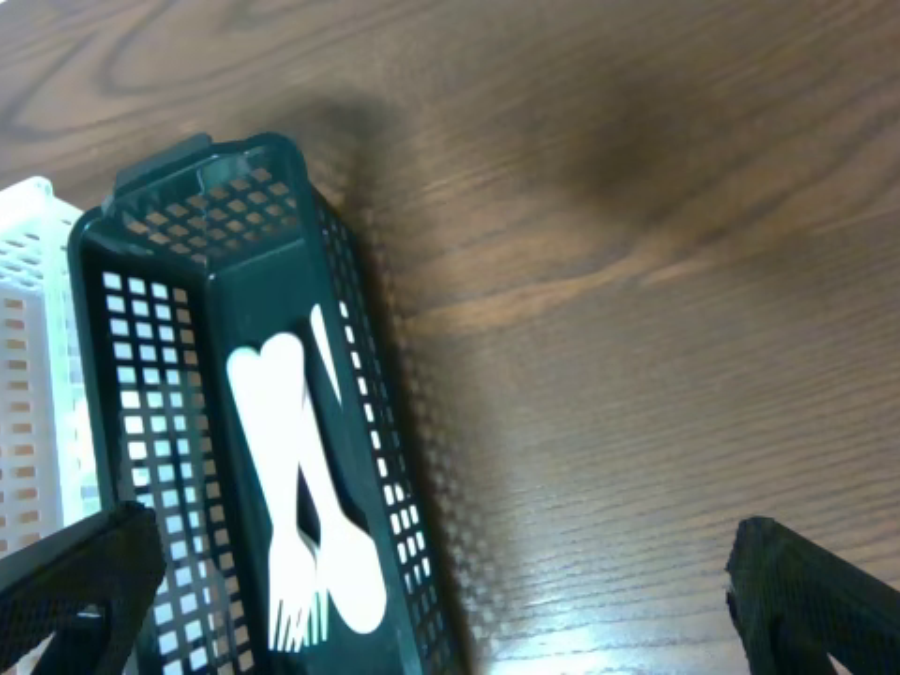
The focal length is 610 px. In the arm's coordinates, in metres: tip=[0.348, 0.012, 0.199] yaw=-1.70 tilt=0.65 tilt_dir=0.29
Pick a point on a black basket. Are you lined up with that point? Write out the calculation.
Black basket: at (214, 244)
Spot straight below the gripper: (570, 473)
Error right in the image: about -0.182 m
Error up in the image: about 0.119 m
Image right, in the arm's axes = (cos(yaw), sin(yaw)) = (cos(-1.70), sin(-1.70)) = (-0.129, -0.992)
Image up, in the arm's axes = (-sin(yaw), cos(yaw)) = (0.992, -0.129)
Move = error right * image right + error up * image up = -0.182 * (-0.129, -0.992) + 0.119 * (0.992, -0.129) = (0.142, 0.165) m
New position = tip + move = (0.348, 0.012) + (0.142, 0.165) = (0.490, 0.177) m
Distance to move = sqrt(0.142^2 + 0.165^2) = 0.218 m
Lined up (within 0.02 m)? 0.218 >= 0.02, so no
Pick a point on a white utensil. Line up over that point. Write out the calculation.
White utensil: at (265, 374)
Spot straight below the gripper: (570, 473)
Error right in the image: about -0.158 m
Error up in the image: about 0.049 m
Image right, in the arm's axes = (cos(yaw), sin(yaw)) = (cos(-1.70), sin(-1.70)) = (-0.129, -0.992)
Image up, in the arm's axes = (-sin(yaw), cos(yaw)) = (0.992, -0.129)
Move = error right * image right + error up * image up = -0.158 * (-0.129, -0.992) + 0.049 * (0.992, -0.129) = (0.069, 0.150) m
New position = tip + move = (0.348, 0.012) + (0.069, 0.150) = (0.417, 0.162) m
Distance to move = sqrt(0.069^2 + 0.150^2) = 0.165 m
Already lined up (within 0.02 m)? 0.165 >= 0.02, so no
